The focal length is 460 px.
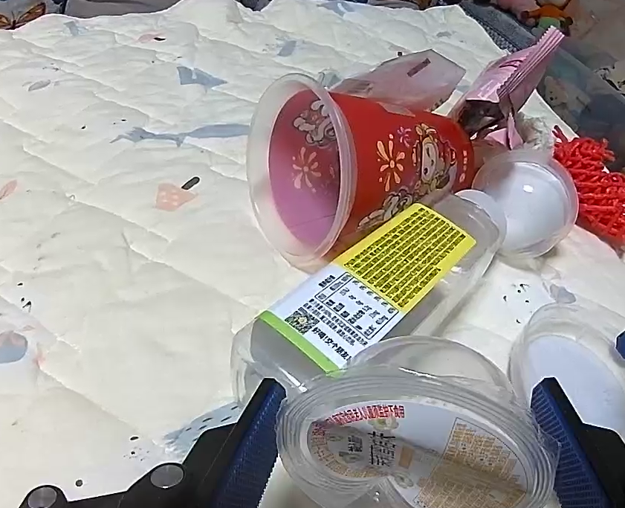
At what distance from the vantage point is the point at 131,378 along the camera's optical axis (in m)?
0.182

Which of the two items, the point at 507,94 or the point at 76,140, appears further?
the point at 76,140

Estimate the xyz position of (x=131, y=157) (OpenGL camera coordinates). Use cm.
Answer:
(-12.1, 6.3, -28.1)

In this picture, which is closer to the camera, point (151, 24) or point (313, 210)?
point (313, 210)

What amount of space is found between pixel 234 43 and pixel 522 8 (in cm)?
129.1

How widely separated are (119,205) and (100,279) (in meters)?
0.054

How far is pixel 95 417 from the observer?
16.6 cm

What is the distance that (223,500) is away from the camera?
0.253 ft

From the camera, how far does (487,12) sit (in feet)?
4.406

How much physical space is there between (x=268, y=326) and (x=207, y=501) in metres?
0.075

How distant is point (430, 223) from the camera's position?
0.194 metres

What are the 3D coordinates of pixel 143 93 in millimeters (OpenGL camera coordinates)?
(-141, 128, -339)

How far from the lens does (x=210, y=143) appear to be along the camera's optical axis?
0.301m

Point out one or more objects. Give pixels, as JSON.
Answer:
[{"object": "clear plastic tub", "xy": [419, 456]}]

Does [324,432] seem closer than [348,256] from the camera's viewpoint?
Yes

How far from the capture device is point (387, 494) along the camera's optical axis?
0.361ft

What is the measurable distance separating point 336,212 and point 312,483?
0.403 feet

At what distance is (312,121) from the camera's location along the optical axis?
0.227 meters
